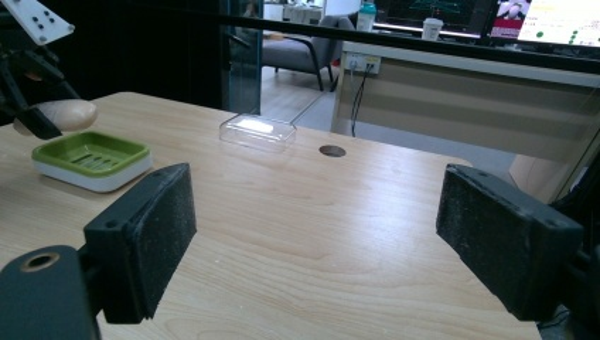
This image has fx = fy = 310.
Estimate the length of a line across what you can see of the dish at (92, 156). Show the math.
Actual span ≈ 13.4 cm
Opposite edges: (39, 146), (140, 173)
Span in the image = √((140 − 39)² + (173 − 146)²) = 105 px
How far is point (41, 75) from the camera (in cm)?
37.1
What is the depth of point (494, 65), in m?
1.23
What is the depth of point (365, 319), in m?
0.26
